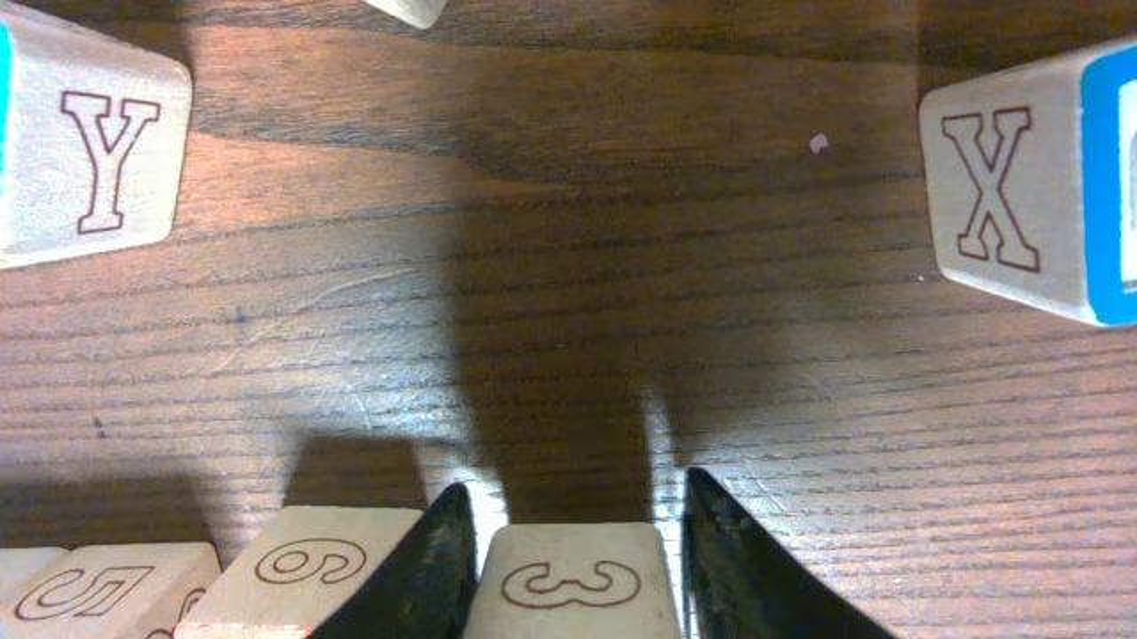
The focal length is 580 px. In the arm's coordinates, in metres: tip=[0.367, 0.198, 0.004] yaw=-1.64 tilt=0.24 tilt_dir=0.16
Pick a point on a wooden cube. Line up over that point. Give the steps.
Wooden cube: pixel (310, 560)
Spot straight below the gripper: (561, 528)
Offset right in the picture ~ -0.042 m
Offset up in the picture ~ -0.006 m
Picture right, in the arm's axes = (cos(yaw), sin(yaw)) = (cos(-1.64), sin(-1.64)) = (-0.069, -0.998)
Picture up, in the arm's axes = (-sin(yaw), cos(yaw)) = (0.998, -0.069)
Move = offset right * picture right + offset up * picture up = -0.042 * (-0.069, -0.998) + (-0.006) * (0.998, -0.069) = (-0.003, 0.042) m
Goal = tip + move = (0.367, 0.198) + (-0.003, 0.042) = (0.364, 0.240) m
Distance to move = sqrt((-0.003)**2 + 0.042**2) = 0.042 m
Lined up before moving (within 0.02 m)? 0.042 >= 0.02, so no
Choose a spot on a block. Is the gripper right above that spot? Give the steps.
Block: pixel (96, 96)
Spot straight below the gripper: (561, 528)
Offset right in the picture ~ -0.061 m
Offset up in the picture ~ 0.067 m
Picture right, in the arm's axes = (cos(yaw), sin(yaw)) = (cos(-1.64), sin(-1.64)) = (-0.069, -0.998)
Picture up, in the arm's axes = (-sin(yaw), cos(yaw)) = (0.998, -0.069)
Move = offset right * picture right + offset up * picture up = -0.061 * (-0.069, -0.998) + 0.067 * (0.998, -0.069) = (0.071, 0.056) m
Goal = tip + move = (0.367, 0.198) + (0.071, 0.056) = (0.438, 0.254) m
Distance to move = sqrt(0.071**2 + 0.056**2) = 0.090 m
Lined up (within 0.02 m)? 0.090 >= 0.02, so no
